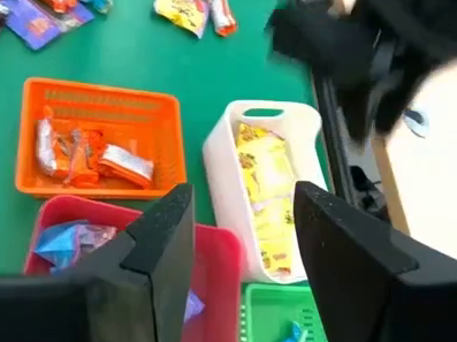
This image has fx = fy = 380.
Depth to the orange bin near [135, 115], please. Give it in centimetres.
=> 41.9 cm.
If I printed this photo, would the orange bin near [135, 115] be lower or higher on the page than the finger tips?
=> Higher.
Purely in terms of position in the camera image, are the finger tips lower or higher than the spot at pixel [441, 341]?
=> Higher.
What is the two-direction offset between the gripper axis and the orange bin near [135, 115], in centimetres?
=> 9.1 cm to the left, 6.4 cm down.
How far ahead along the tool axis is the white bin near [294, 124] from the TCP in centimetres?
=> 35.5 cm.
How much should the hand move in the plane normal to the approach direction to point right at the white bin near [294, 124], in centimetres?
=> 9.9 cm to the right, 9.1 cm down.
